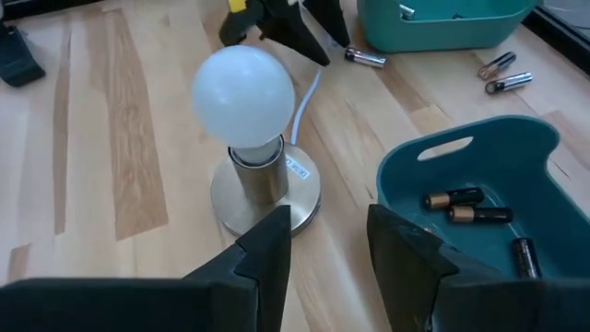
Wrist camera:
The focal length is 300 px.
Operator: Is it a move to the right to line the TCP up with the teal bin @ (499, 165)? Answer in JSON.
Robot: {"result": true}
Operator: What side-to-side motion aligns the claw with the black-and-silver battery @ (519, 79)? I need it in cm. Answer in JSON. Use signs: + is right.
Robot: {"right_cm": 23.4}
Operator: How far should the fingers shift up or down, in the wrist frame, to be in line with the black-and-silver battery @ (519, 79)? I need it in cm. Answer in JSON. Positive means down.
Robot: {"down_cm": -3.1}
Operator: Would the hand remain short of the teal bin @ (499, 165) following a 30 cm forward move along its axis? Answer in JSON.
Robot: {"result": false}
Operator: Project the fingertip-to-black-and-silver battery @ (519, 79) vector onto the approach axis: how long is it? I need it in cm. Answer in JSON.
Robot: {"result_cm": 24.7}
